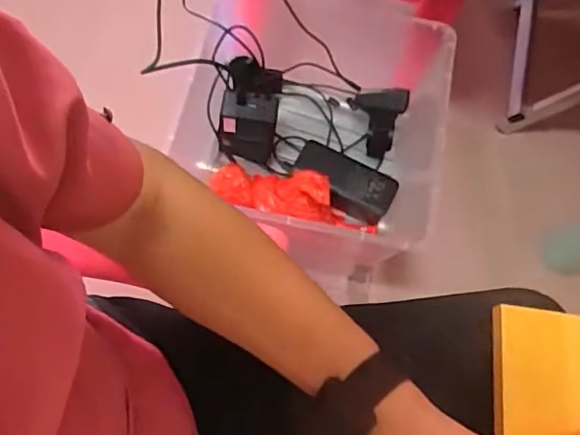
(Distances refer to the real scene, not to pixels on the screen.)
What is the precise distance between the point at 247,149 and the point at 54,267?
503mm

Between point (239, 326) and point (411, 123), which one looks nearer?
point (239, 326)

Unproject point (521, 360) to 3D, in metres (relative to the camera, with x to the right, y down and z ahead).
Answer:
(0.172, 0.106, 0.421)

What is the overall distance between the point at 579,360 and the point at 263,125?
1.463 ft

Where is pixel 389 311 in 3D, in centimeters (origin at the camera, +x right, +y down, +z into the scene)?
(9.0, 8.5, 51.2)

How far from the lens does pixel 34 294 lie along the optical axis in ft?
0.82

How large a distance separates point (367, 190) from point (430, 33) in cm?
21.3

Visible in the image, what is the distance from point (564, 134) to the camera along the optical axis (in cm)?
114.5

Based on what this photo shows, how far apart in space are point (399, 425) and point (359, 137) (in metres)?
0.55

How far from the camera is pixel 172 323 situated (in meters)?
0.50

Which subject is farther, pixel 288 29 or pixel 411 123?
pixel 411 123

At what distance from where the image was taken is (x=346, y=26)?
2.355 feet

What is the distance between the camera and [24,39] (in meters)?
0.26

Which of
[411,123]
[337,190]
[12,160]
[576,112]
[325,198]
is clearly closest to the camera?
[12,160]

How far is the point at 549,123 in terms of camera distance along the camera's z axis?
1.10 metres

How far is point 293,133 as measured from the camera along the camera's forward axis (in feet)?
2.56

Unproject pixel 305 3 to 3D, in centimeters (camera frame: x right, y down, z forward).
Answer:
(1.9, -26.3, 69.6)

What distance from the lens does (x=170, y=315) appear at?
1.639 feet

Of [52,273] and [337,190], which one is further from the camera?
[337,190]

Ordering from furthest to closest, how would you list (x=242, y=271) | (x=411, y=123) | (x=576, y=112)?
1. (x=576, y=112)
2. (x=411, y=123)
3. (x=242, y=271)

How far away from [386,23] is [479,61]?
0.76m

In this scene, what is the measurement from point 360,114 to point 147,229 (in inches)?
20.66

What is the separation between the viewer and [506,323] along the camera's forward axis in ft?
1.36
